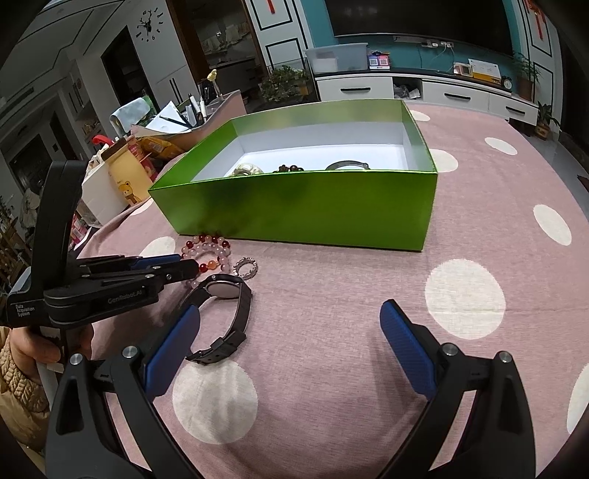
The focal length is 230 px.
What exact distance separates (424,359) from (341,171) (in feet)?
0.370

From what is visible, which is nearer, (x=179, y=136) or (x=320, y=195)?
(x=320, y=195)

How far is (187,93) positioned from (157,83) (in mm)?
557

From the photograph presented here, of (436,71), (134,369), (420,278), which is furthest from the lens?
(436,71)

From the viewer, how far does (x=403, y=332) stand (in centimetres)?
8.4

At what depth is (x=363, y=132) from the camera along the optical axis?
0.290 meters

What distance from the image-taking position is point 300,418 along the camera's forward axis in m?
0.105

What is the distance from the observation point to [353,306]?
15.1 cm

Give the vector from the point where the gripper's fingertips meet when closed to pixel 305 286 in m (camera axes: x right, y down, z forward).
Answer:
(0.010, 0.000, 0.043)

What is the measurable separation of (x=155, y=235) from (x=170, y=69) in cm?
288.0

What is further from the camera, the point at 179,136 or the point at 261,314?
the point at 179,136

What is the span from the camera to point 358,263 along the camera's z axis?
17.4 centimetres

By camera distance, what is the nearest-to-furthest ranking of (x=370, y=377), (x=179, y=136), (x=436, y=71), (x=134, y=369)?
(x=134, y=369) < (x=370, y=377) < (x=179, y=136) < (x=436, y=71)

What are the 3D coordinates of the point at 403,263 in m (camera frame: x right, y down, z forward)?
(0.088, 0.019, 0.162)

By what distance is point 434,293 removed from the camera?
13.7cm

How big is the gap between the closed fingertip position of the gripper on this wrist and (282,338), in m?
0.037

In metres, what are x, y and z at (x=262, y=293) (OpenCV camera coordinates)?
(-0.023, 0.043, 0.177)

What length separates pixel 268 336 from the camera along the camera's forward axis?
150 millimetres

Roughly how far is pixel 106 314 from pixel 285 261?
5.76 inches

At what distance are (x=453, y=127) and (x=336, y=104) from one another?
24.9cm

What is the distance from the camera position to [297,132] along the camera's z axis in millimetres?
324

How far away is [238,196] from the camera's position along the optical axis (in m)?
0.179

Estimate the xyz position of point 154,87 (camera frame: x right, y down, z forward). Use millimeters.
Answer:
(-1823, -2019, 2089)

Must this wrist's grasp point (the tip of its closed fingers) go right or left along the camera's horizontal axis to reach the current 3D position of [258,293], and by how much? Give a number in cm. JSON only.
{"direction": "left", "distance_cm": 2.8}

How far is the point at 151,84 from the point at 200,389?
11.242 feet

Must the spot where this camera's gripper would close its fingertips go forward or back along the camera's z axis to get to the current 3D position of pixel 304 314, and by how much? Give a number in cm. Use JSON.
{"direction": "forward", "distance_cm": 2.7}

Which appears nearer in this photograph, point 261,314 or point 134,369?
point 134,369
